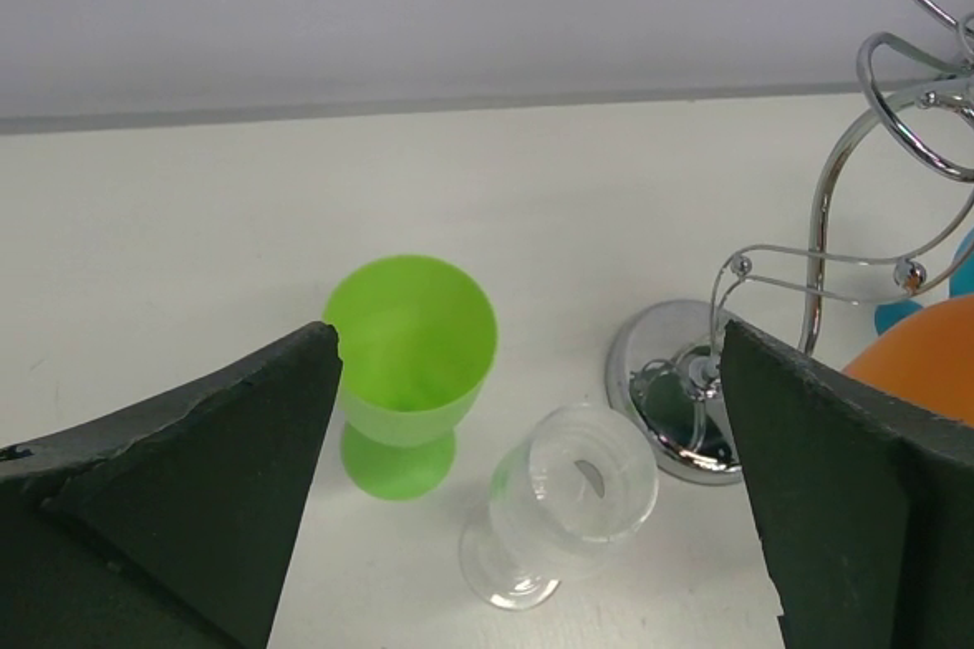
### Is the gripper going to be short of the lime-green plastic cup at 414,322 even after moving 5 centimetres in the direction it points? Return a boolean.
true

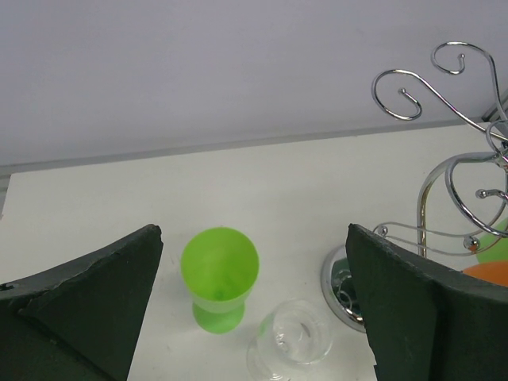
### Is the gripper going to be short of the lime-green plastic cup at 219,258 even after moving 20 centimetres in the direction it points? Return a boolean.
false

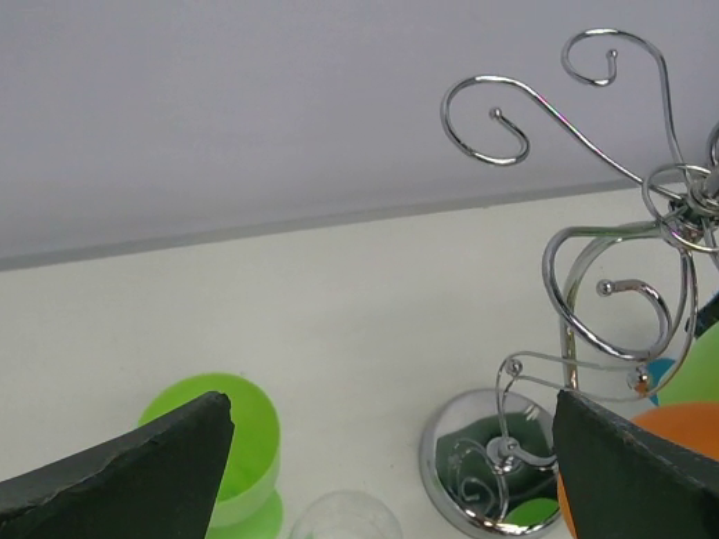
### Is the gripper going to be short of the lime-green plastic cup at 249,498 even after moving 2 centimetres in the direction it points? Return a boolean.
true

